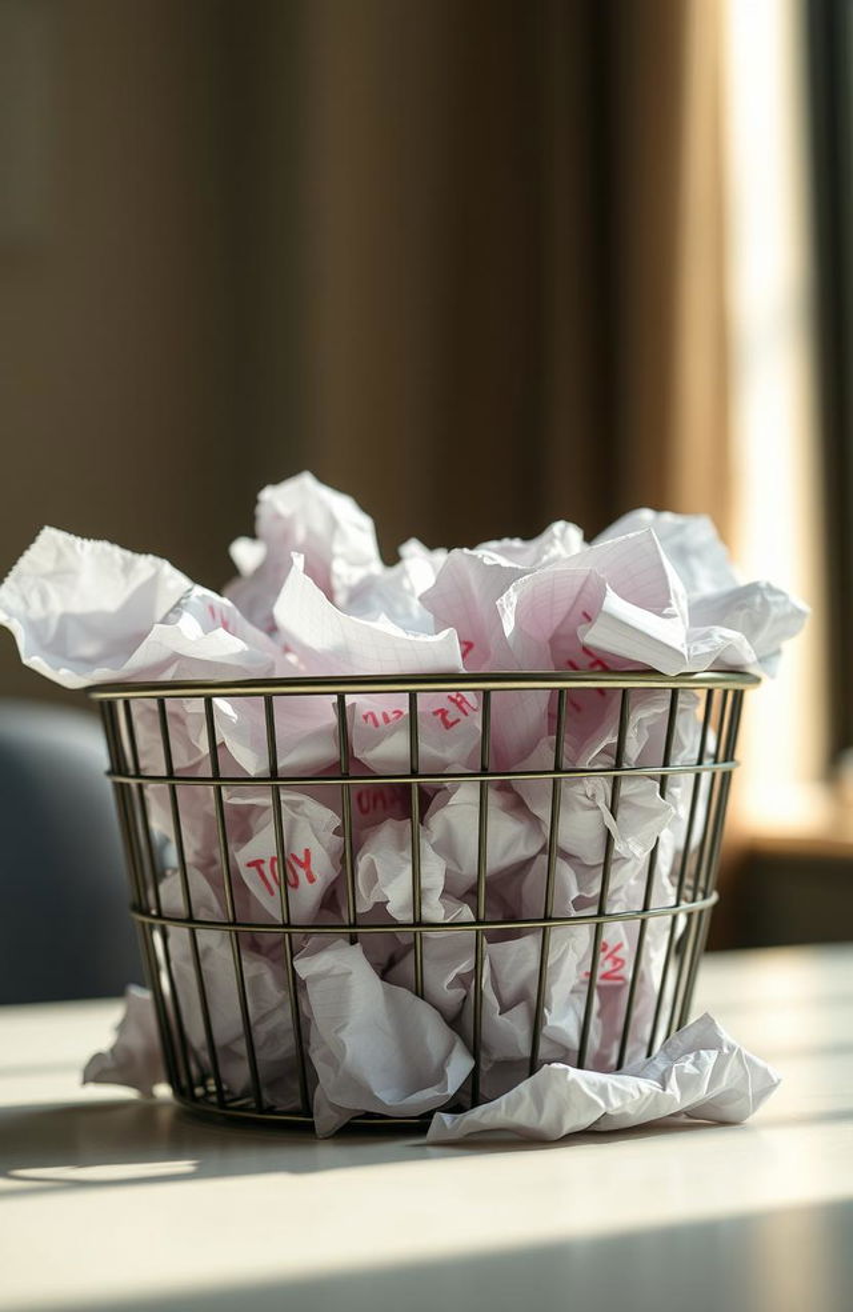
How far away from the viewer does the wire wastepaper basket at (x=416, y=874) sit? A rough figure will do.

93 cm

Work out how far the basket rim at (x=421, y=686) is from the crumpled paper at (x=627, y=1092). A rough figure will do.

18 cm

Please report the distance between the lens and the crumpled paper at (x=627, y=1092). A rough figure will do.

93 cm

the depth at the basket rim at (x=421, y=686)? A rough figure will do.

90 cm

